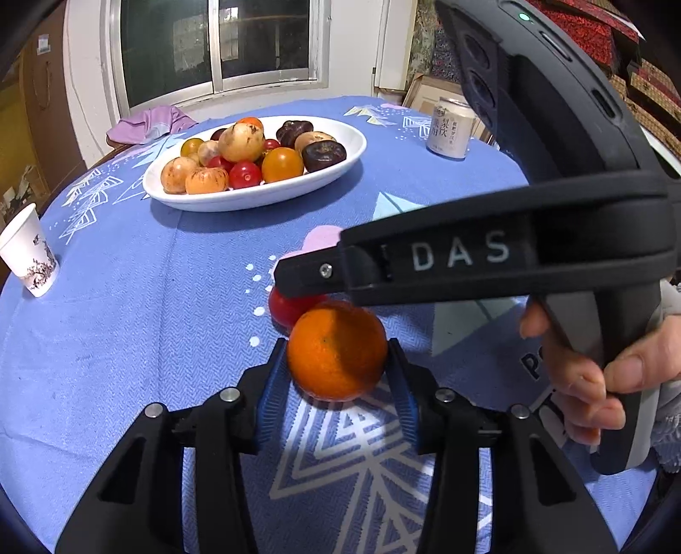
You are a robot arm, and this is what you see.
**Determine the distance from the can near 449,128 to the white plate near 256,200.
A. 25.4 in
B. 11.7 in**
B

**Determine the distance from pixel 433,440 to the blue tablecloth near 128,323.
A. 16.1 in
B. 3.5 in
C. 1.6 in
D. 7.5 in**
D

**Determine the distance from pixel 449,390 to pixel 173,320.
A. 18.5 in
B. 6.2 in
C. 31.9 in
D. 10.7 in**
B

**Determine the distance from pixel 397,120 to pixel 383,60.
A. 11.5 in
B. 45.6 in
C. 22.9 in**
B

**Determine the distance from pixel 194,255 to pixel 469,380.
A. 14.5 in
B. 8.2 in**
B

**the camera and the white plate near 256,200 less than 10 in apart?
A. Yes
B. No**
A

